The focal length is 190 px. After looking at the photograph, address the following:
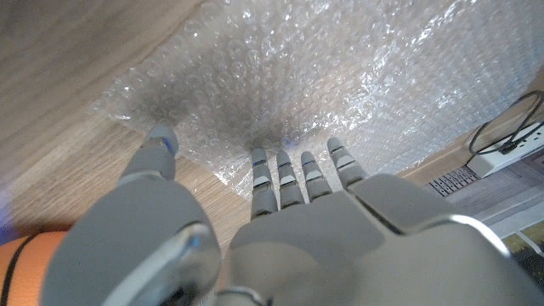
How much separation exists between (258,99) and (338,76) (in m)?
0.072

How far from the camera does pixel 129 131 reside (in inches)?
5.52

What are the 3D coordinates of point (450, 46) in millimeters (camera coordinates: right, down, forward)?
(173, -97, 179)

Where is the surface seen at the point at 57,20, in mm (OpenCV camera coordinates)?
(-99, -60, 90)

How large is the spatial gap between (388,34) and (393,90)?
0.065 m

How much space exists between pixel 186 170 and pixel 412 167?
43.8cm

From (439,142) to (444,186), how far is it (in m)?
0.275

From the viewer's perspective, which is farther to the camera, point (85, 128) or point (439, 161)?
point (439, 161)

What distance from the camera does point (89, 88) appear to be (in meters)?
0.113

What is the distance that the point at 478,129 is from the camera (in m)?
0.360

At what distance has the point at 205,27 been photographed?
11.0cm

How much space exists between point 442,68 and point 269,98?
18.8cm

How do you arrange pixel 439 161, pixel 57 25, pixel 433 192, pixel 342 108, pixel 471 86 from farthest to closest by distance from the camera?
pixel 433 192
pixel 439 161
pixel 471 86
pixel 342 108
pixel 57 25

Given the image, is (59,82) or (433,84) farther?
(433,84)

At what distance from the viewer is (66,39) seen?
95mm

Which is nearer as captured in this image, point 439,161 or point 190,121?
point 190,121

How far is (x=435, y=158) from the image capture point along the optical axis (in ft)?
1.334

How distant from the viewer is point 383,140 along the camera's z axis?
0.266 meters

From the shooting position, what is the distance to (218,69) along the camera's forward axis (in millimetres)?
128

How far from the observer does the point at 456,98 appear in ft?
0.805

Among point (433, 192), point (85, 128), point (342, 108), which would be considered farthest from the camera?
point (433, 192)

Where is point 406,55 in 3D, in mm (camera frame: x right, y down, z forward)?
(125, -85, 170)

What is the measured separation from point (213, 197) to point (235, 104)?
12.7 centimetres
